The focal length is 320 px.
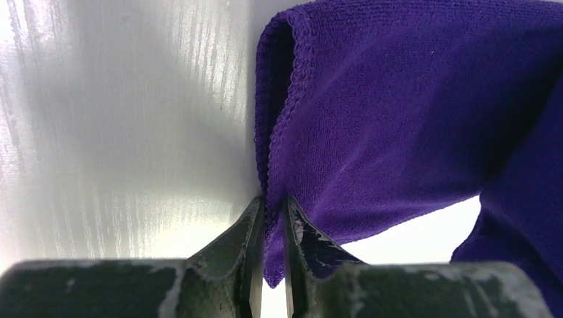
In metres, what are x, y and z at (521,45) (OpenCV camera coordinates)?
(0.126, -0.060, 0.167)

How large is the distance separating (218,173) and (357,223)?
0.097 m

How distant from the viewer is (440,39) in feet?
0.455

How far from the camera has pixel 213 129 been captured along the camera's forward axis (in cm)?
11.9

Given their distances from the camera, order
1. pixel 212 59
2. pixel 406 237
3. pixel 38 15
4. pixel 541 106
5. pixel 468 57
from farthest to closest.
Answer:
1. pixel 406 237
2. pixel 541 106
3. pixel 468 57
4. pixel 212 59
5. pixel 38 15

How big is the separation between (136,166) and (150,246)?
4.2 cm

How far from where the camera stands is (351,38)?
0.363 feet

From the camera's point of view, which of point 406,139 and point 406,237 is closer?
point 406,139

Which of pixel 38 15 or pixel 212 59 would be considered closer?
pixel 38 15

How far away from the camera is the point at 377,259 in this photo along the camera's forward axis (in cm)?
25.0

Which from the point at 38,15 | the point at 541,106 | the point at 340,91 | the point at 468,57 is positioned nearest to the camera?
the point at 38,15

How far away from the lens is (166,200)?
0.412ft

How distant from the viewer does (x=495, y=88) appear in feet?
0.585

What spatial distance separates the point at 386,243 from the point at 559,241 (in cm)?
10.4

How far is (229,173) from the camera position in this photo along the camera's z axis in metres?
0.134

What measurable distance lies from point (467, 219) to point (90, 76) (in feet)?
1.058

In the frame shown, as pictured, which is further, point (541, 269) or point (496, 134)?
point (496, 134)

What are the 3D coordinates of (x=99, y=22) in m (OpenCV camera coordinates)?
(-0.049, -0.037, 0.085)

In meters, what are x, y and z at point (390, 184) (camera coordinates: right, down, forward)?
(0.063, 0.015, 0.183)

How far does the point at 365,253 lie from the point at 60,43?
0.216 meters

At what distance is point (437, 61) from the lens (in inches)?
5.77

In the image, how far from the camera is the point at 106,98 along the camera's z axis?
0.312 ft

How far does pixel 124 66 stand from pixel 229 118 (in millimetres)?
40
